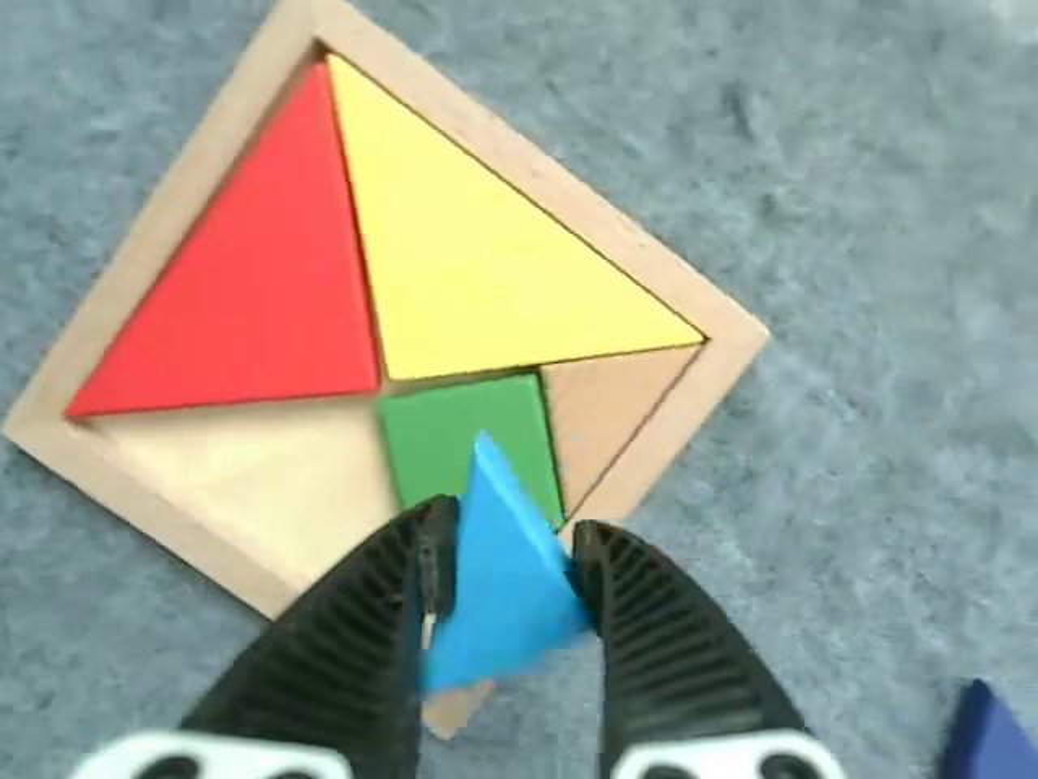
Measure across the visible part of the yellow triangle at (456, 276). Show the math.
True span ~ 4.7 cm
Edge pixels: (384, 371), (520, 193)
Apparent span = sqrt((520 - 384)**2 + (371 - 193)**2) = 224 px
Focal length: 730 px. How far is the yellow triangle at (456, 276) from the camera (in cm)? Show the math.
Depth = focal length * true span / apparent span = 730 * 4.7 / 224 = 15.3 cm
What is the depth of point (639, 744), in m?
0.080
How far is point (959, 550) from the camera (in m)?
0.173
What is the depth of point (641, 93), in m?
0.159
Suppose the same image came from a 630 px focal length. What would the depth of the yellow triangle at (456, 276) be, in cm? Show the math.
Depth = focal length * true span / apparent span = 630 * 4.7 / 224 = 13.2 cm
